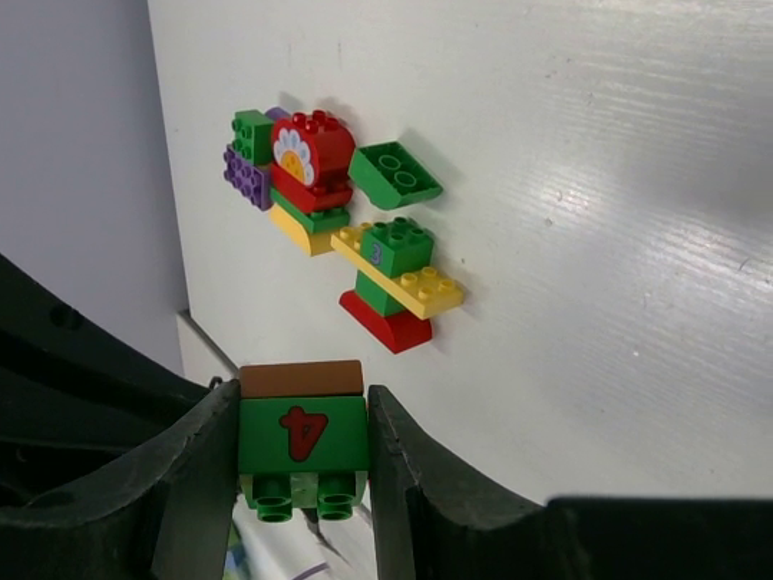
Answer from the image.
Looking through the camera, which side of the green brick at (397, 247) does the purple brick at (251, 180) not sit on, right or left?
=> right
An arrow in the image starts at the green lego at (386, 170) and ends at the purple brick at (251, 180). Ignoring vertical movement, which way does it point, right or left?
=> left
